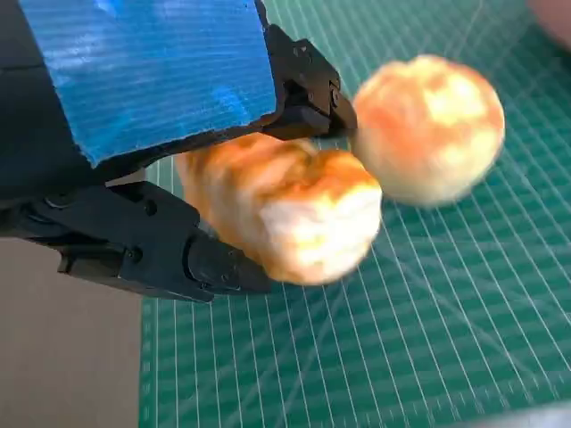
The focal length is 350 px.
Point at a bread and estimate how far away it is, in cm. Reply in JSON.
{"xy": [429, 138], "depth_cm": 15.0}
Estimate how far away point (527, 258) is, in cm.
16.2
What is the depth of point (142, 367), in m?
0.17
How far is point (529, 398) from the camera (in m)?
0.14
